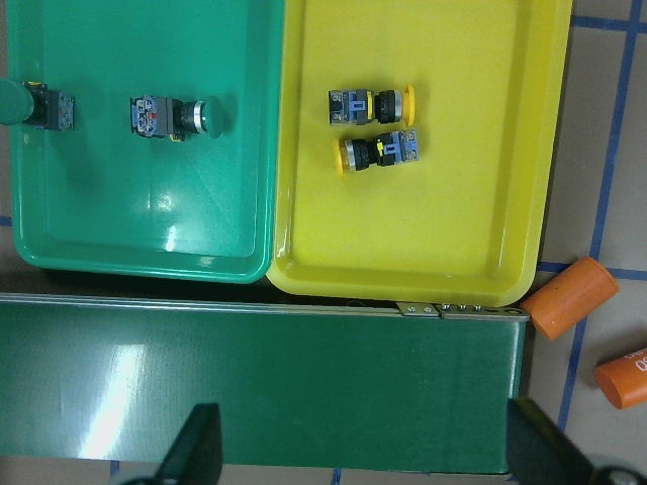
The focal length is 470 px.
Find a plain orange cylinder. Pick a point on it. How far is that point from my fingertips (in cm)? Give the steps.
Where the fingertips would meet: pixel (361, 415), depth ~ 16.0 cm
Plain orange cylinder: pixel (584, 285), depth ~ 45.0 cm
Forward = object depth - fingertip depth = 45.0 - 16.0 = 29.0 cm
Right of the fingertips ~ 23.6 cm
Down from the fingertips ~ -1.6 cm
Distance = sqrt(forward**2 + right**2 + down**2) = sqrt(29.0**2 + 23.6**2 + (-1.6)**2) = 37.4 cm
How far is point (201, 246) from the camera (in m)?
0.471
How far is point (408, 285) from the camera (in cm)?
45.8
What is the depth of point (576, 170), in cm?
46.4
